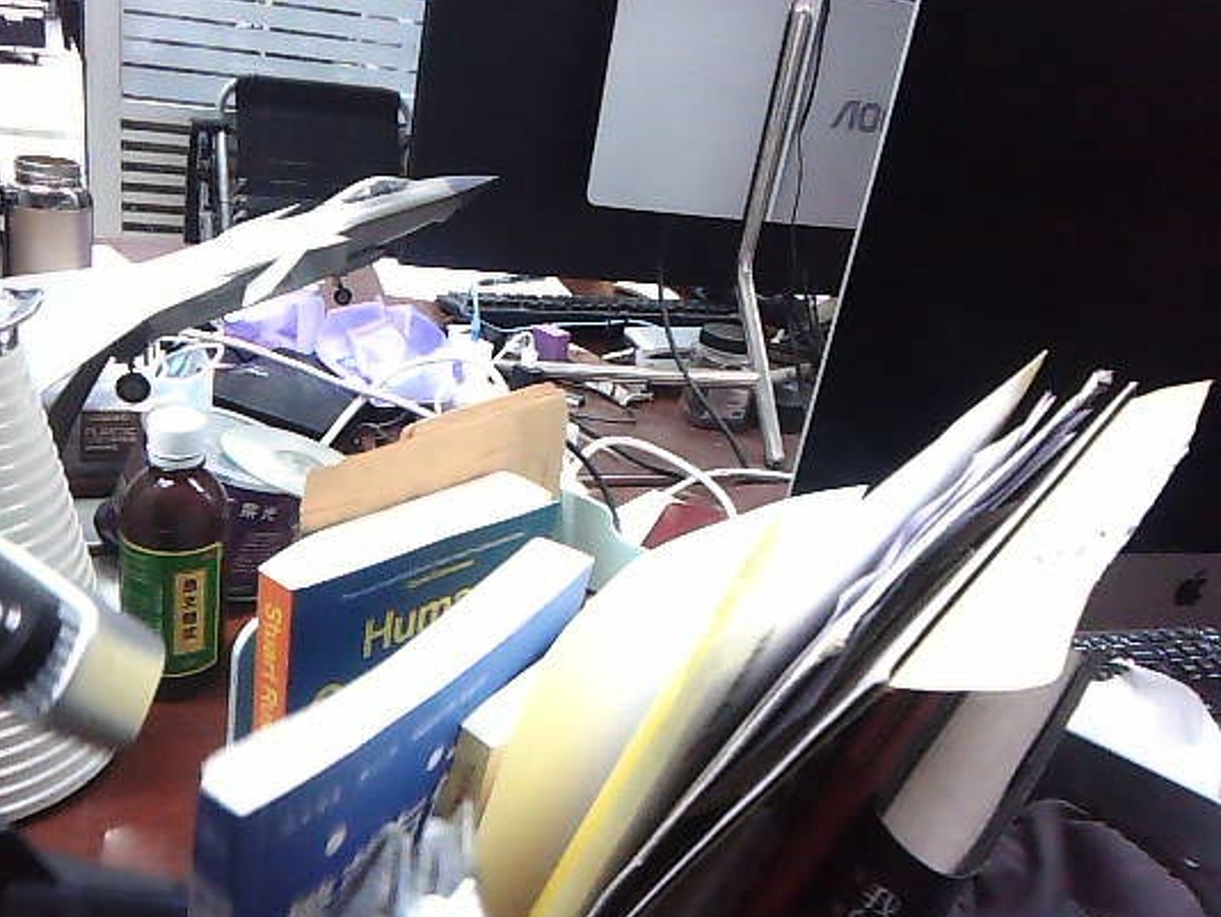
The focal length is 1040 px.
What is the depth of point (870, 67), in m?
1.097
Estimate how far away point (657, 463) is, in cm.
105.3
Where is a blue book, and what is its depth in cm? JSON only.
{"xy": [348, 593], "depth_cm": 37.5}
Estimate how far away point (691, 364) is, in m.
1.208
